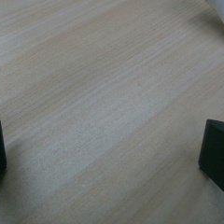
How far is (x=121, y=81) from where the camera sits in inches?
4.89

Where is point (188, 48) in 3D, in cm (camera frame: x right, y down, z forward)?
(5.0, -4.2, 14.3)

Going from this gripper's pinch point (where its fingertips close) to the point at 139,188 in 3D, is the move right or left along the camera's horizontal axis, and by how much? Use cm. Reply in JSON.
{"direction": "right", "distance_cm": 1.8}

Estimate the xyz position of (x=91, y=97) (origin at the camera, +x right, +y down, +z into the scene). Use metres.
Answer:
(-0.012, -0.008, 0.117)

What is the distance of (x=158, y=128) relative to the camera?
0.113 metres

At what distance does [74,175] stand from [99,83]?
0.055m

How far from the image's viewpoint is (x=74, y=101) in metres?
0.114

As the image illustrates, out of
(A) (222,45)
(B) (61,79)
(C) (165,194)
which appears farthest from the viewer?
(A) (222,45)

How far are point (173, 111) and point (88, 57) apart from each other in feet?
0.203

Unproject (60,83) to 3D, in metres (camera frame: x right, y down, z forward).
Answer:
(-0.031, -0.017, 0.119)

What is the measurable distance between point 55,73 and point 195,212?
0.103 m

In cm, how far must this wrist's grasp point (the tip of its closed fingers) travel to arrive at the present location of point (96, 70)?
3.6

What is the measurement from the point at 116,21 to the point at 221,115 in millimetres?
94

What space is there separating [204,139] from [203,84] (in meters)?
0.054

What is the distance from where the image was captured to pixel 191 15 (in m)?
0.160

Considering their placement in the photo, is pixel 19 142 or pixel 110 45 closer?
pixel 19 142

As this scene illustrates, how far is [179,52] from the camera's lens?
0.141 m

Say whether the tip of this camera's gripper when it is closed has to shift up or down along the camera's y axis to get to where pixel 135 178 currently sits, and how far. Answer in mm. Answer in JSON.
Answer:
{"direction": "down", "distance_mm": 24}

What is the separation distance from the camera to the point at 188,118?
0.387 ft

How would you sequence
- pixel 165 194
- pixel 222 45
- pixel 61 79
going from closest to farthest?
pixel 165 194
pixel 61 79
pixel 222 45

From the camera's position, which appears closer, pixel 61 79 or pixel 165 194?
pixel 165 194

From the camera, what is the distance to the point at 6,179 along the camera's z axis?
0.090 meters

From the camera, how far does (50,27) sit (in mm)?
139

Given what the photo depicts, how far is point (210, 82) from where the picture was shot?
131mm

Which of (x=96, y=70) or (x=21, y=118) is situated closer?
(x=21, y=118)

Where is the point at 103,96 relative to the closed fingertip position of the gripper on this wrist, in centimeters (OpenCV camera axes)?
(0.0, -1.6, 0.4)

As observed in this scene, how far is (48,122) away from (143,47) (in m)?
0.081
